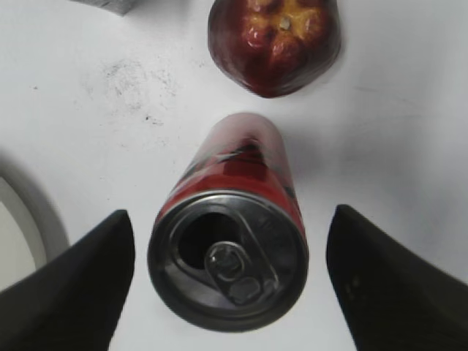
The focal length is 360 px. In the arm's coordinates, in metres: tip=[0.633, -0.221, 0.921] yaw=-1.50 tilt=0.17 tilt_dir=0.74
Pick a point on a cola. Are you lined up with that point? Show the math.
Cola: pixel (230, 252)
Spot straight below the gripper: (232, 237)
Error right in the picture ≈ 0.000 m
Error up in the picture ≈ -0.003 m
Picture right, in the arm's axes = (cos(yaw), sin(yaw)) = (cos(-1.50), sin(-1.50)) = (0.071, -0.997)
Picture up, in the arm's axes = (-sin(yaw), cos(yaw)) = (0.997, 0.071)
Move = error right × picture right + error up × picture up = 0.000 × (0.071, -0.997) + (-0.003) × (0.997, 0.071) = (-0.003, 0.000) m
Target = tip + move = (0.633, -0.221) + (-0.003, 0.000) = (0.630, -0.221) m
Distance to move = √((-0.003)² + 0.000²) = 0.003 m
Lined up (within 0.02 m)? 0.003 < 0.02, so yes
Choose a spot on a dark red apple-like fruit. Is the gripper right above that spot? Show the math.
Dark red apple-like fruit: pixel (274, 40)
Spot straight below the gripper: (232, 237)
Error right in the picture ≈ 0.014 m
Error up in the picture ≈ 0.064 m
Picture right, in the arm's axes = (cos(yaw), sin(yaw)) = (cos(-1.50), sin(-1.50)) = (0.071, -0.997)
Picture up, in the arm's axes = (-sin(yaw), cos(yaw)) = (0.997, 0.071)
Move = error right × picture right + error up × picture up = 0.014 × (0.071, -0.997) + 0.064 × (0.997, 0.071) = (0.065, -0.009) m
Target = tip + move = (0.633, -0.221) + (0.065, -0.009) = (0.698, -0.230) m
Distance to move = √(0.065² + (-0.009)²) = 0.066 m
Lined up (within 0.02 m)? 0.066 ≥ 0.02, so no
